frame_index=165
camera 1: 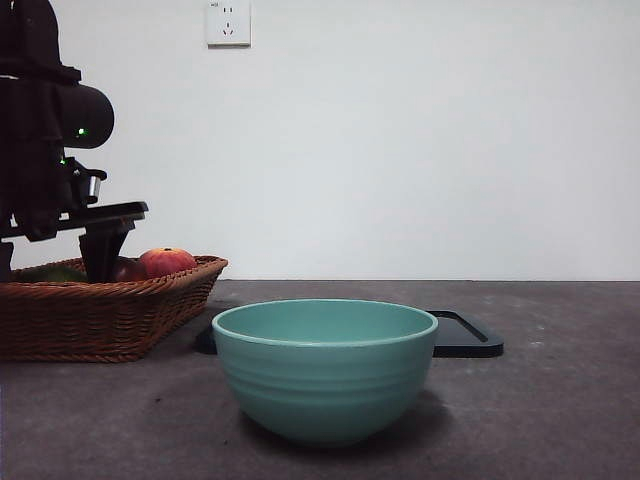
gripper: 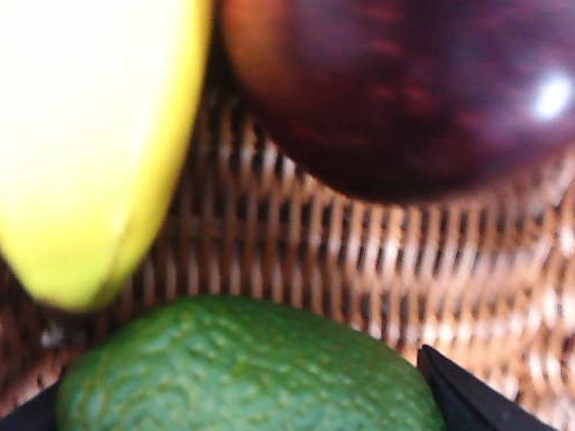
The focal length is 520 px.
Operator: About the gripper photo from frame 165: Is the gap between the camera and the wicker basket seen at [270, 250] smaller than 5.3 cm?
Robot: No
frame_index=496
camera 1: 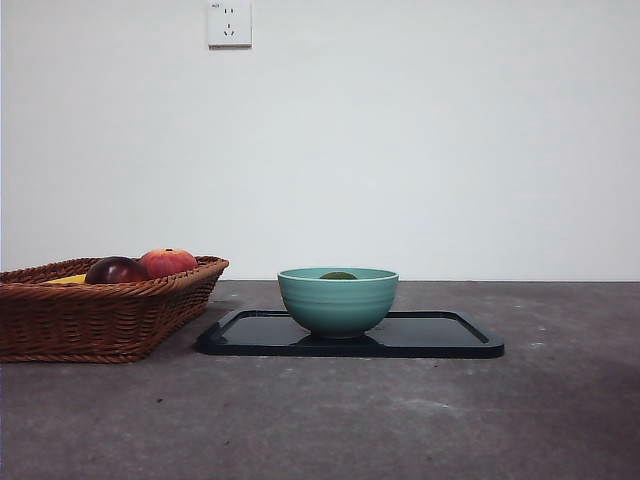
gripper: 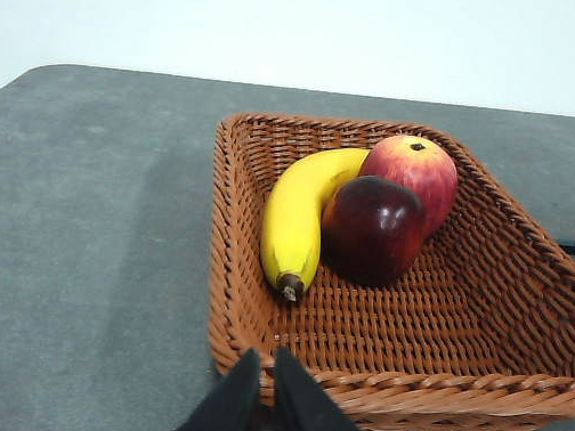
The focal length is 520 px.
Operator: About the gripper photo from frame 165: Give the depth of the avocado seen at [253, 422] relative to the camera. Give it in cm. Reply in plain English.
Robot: I'd say 7.5 cm.
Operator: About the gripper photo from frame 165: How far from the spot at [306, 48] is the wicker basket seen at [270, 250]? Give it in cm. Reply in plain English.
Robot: It's about 6.3 cm.
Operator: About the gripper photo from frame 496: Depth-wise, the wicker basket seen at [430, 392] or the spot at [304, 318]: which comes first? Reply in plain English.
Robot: the wicker basket seen at [430, 392]
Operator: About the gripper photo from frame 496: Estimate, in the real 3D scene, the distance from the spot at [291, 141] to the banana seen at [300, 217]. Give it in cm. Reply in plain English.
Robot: Roughly 13.2 cm.
